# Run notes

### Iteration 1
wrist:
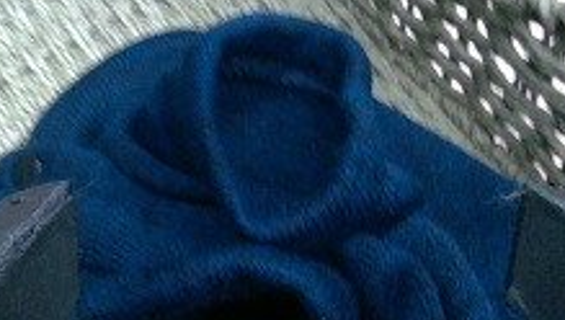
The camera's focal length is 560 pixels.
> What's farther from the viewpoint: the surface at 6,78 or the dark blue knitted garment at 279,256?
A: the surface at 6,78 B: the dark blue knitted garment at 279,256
A
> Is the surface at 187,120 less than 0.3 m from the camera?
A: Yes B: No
A

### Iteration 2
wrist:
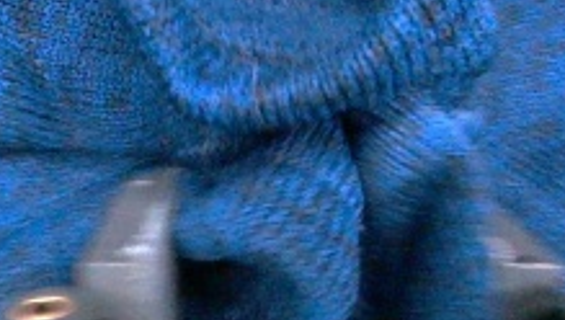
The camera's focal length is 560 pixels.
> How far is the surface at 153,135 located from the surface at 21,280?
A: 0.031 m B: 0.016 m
A
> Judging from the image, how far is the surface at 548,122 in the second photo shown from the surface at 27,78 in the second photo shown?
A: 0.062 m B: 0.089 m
B
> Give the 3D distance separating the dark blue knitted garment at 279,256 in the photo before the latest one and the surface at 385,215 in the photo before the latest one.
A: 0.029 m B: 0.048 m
A
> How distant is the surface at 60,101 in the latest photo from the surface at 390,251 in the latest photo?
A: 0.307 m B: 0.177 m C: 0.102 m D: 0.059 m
D
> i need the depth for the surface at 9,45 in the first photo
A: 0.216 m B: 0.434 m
A
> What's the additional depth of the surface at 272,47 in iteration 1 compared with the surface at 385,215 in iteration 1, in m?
0.023 m
